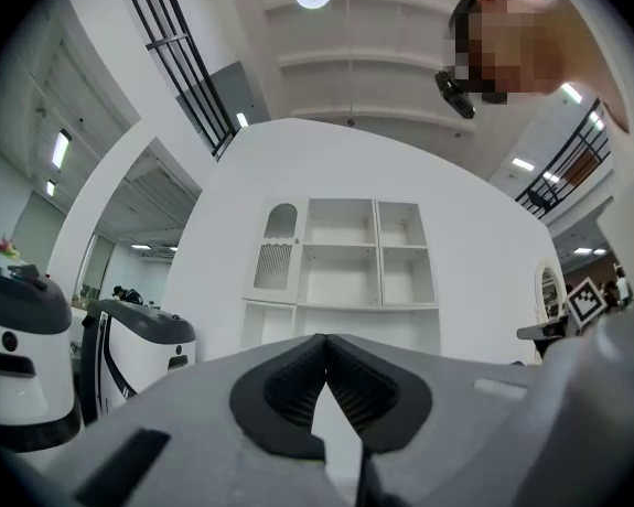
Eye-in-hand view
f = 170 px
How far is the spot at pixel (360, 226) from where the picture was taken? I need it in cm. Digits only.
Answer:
116.3
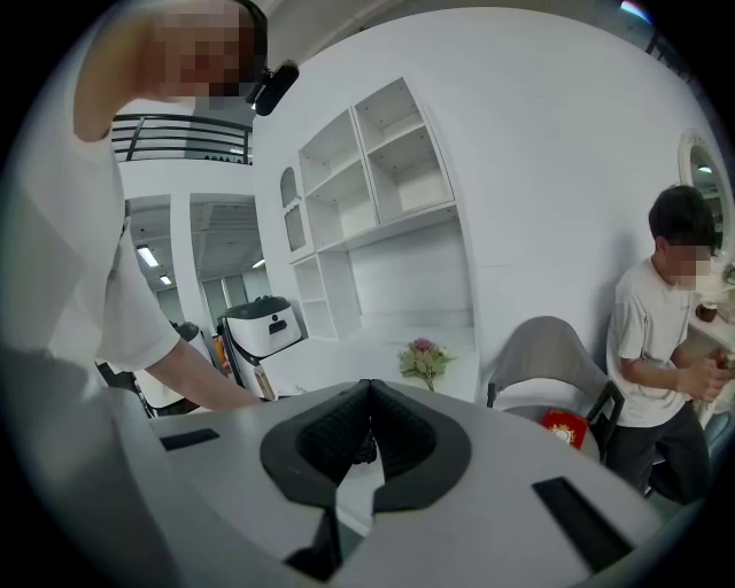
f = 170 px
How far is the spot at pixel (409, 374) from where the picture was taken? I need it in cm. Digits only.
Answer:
50.3
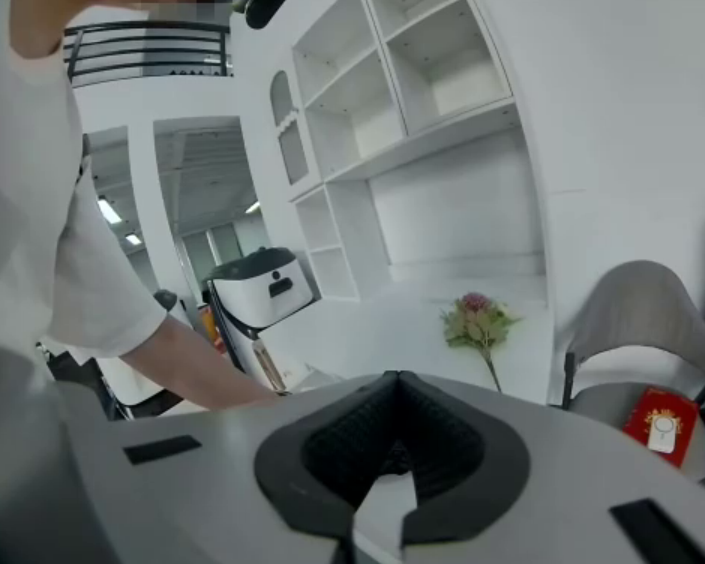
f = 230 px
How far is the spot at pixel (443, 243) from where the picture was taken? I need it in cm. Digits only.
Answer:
83.1
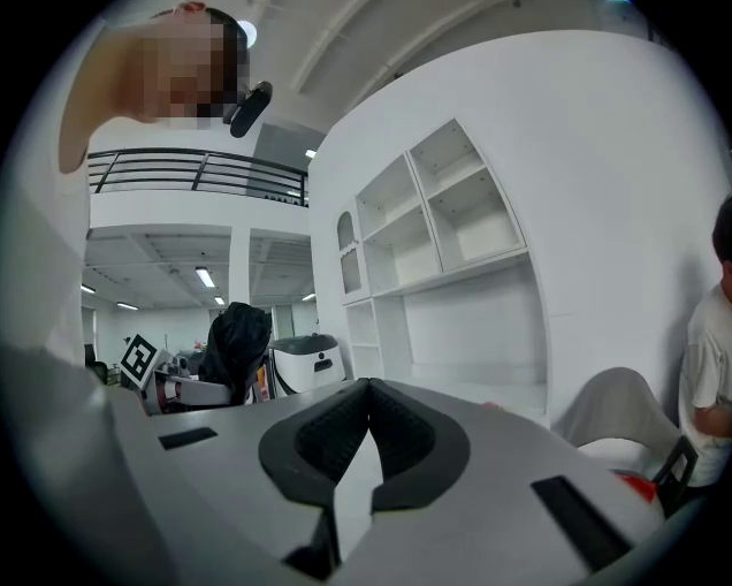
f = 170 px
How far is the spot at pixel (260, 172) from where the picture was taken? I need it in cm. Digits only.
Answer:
214.2
